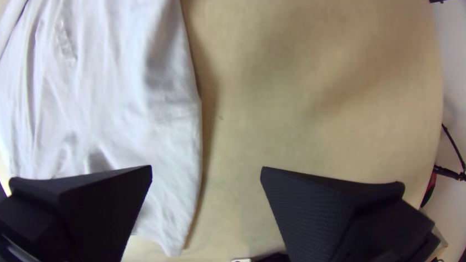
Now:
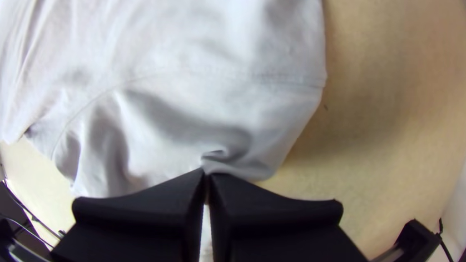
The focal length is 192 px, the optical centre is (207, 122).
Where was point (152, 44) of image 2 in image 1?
[106, 112]
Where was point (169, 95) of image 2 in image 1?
[125, 140]
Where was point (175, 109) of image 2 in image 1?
[130, 147]
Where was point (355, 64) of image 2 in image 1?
[235, 78]
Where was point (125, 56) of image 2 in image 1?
[95, 122]
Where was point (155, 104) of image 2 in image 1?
[119, 147]
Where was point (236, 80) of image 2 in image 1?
[153, 122]
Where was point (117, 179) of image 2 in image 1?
hidden
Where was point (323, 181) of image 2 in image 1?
[247, 170]
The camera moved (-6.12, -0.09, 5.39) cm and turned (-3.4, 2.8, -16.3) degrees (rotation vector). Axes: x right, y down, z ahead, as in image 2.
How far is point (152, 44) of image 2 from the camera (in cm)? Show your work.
In image 1: (106, 112)
Lens distortion: too large to triangulate
Estimated depth ≈ 9.8 cm
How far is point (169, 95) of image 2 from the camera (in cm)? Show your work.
In image 1: (125, 140)
Lens distortion: too large to triangulate
Estimated depth ≈ 10.4 cm
